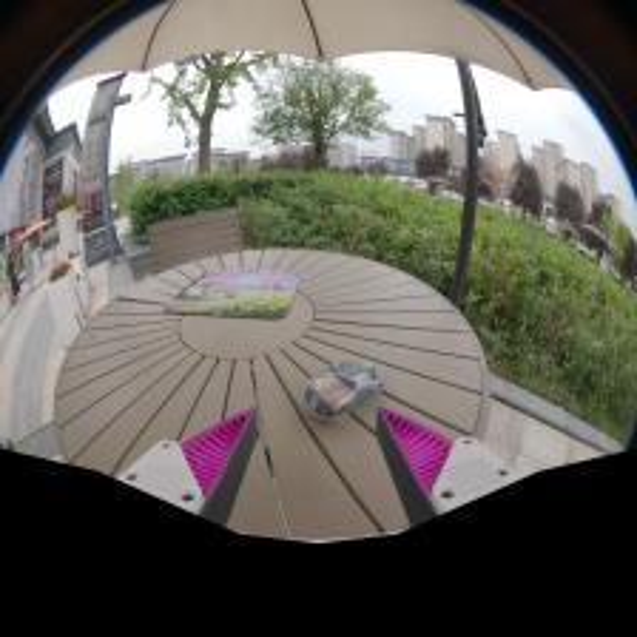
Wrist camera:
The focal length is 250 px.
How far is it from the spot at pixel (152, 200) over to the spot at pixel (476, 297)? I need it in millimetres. 3823
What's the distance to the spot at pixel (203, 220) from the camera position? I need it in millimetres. 1114
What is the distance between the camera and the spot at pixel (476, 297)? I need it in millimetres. 1364
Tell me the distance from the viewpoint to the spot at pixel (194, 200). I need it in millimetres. 3019
